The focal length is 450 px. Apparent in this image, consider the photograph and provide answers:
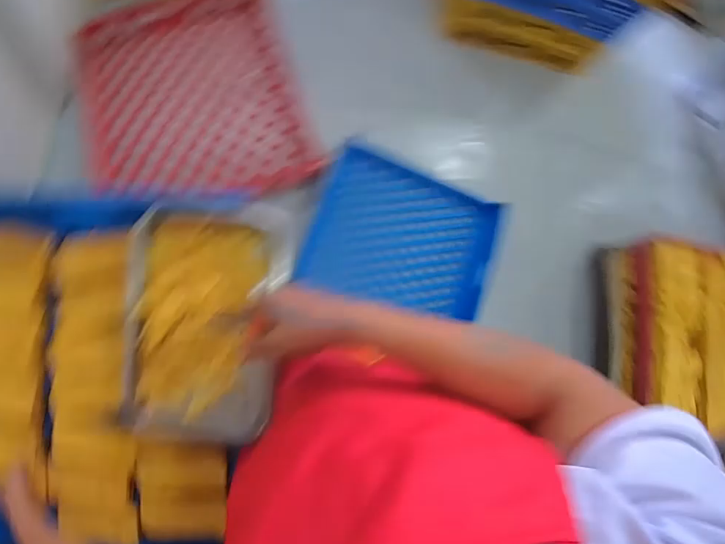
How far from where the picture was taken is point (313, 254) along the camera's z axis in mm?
1299

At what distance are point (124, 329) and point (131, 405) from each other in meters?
0.107

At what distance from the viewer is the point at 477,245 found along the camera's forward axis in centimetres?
139.3

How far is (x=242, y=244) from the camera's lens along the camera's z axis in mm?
582

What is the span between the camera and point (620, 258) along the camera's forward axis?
1.342m

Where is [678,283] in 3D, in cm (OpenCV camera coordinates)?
(109.5, 3.6, 127.8)

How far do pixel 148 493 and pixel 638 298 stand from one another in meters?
1.435

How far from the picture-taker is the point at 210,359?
57.2 centimetres

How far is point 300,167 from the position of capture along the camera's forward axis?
4.188ft

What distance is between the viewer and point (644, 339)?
1248mm

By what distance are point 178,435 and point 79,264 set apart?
0.279 m

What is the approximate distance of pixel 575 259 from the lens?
1701 mm

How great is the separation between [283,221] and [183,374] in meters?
0.769

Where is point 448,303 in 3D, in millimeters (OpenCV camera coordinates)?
(267, 96, 1377)

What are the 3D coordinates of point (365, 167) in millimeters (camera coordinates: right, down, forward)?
(11, -313, 1332)

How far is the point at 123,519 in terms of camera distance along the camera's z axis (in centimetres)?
51.1
